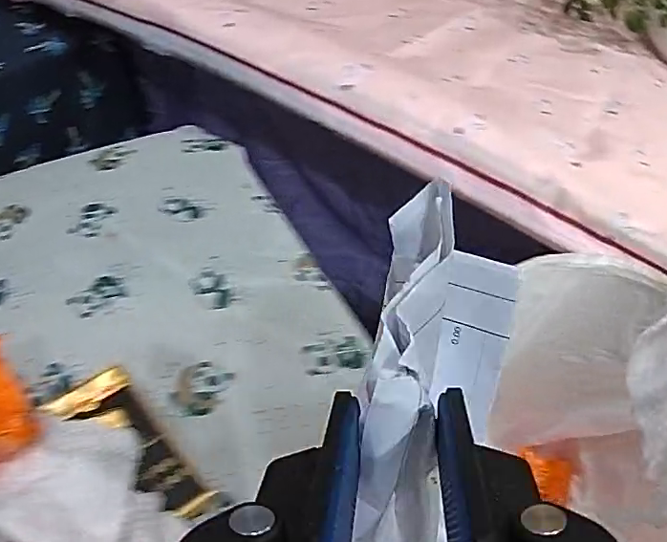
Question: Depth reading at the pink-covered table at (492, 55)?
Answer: ~56.1 centimetres.

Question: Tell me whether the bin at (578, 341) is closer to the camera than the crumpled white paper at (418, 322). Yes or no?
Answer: No.

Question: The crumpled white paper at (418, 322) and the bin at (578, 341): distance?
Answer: ~36.0 centimetres.

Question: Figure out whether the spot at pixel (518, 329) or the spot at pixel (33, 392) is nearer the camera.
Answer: The spot at pixel (33, 392).

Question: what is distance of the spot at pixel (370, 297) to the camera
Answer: ~80.8 centimetres.

